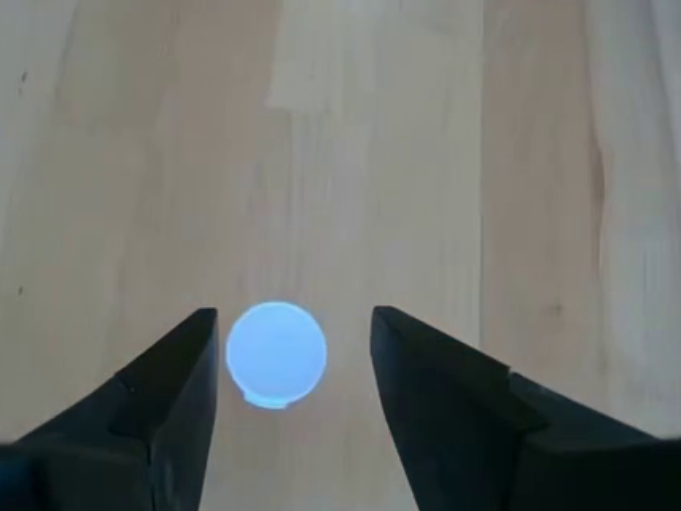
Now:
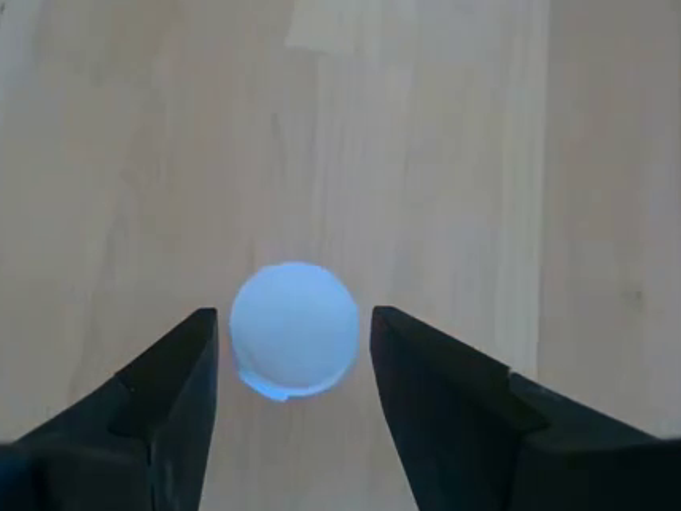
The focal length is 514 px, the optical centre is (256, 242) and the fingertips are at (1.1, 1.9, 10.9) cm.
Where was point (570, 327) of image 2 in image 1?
[505, 337]
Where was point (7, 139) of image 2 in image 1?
[30, 190]
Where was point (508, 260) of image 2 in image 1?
[453, 284]
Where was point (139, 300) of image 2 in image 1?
[144, 325]
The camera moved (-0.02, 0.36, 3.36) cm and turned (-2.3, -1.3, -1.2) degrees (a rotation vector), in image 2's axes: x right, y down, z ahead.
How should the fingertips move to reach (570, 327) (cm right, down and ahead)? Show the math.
In image 1: (505, 337)
Lens distortion: small
Corrected for the turn = (505, 337) rotated by (2.3, 1.3, 1.2) degrees = (516, 322)
Disparity in x = 516 - 570 = -54 px
Pixels from centre = 516 - 256 = 260 px
Depth = (focal length * move right - pixels from centre * move ahead) / disparity = (514 * (-0.02) - 260 * 3.36) / (-54) = (-10.28 - 873.6) / (-54) = -883.88 / (-54) = 16.4 cm
Right of the camera: about 10.2 cm
Down from the camera: about 2.8 cm
From the fingertips = (right, down, depth) - fingertips = (10.2, 2.8, 16.4) - (1.1, 1.9, 10.9) = (9.1, 0.9, 5.5) cm
Between the fingers? no
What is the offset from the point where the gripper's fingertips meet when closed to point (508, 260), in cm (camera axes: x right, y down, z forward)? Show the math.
In image 1: (453, 284)
Lens distortion: small
Corrected for the turn = (453, 284) rotated by (2.3, 1.3, 1.2) degrees = (465, 268)
Disparity in x = 465 - 508 = -43 px
Pixels from centre = 465 - 256 = 209 px
Depth = (focal length * move right - pixels from centre * move ahead) / disparity = (514 * (-0.02) - 209 * 3.36) / (-43) = (-10.28 - 702.24) / (-43) = -712.52 / (-43) = 16.6 cm
Right of the camera = (x - centre x) * depth / focal length = (508 - 256) * 16.6 / 514 = 8.1 cm
Down from the camera = (y - centre y) * depth / focal length = (260 - 242) * 16.6 / 514 = 0.6 cm
From the fingertips = (right, down, depth) - fingertips = (8.1, 0.6, 16.6) - (1.1, 1.9, 10.9) = (7.0, -1.3, 5.7) cm
Between the fingers? no
